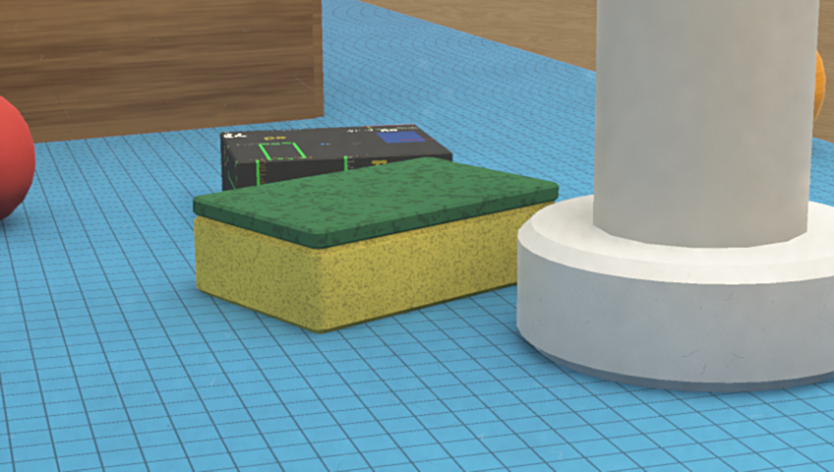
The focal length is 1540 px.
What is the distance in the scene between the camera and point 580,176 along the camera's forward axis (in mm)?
699

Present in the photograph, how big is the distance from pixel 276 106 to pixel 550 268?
44.7cm

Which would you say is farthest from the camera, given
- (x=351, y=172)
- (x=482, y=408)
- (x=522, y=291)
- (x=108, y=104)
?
(x=108, y=104)

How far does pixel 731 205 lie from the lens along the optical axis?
0.419m

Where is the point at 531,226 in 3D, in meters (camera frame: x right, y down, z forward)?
(0.033, -0.003, 0.450)

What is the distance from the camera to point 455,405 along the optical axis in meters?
0.404

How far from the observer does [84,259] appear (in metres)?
0.558

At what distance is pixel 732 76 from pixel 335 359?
13.6 cm

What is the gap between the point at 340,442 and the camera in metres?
0.378

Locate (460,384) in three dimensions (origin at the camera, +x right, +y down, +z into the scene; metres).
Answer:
(0.012, 0.040, 0.420)

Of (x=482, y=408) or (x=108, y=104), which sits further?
(x=108, y=104)

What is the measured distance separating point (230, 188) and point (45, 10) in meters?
0.221

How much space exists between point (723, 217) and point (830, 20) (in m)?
3.590

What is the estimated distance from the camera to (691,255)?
16.33 inches

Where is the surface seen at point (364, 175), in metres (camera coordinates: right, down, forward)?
(-0.018, -0.021, 0.537)

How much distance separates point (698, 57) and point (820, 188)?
0.916 ft

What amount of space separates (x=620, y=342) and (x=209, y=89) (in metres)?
0.463

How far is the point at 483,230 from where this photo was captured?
0.501 m

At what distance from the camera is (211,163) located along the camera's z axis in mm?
736

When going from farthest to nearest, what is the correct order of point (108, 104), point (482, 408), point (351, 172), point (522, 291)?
point (108, 104) > point (351, 172) > point (522, 291) > point (482, 408)

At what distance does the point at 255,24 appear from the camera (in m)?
0.836

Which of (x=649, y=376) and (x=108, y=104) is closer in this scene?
(x=649, y=376)

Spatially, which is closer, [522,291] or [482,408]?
[482,408]
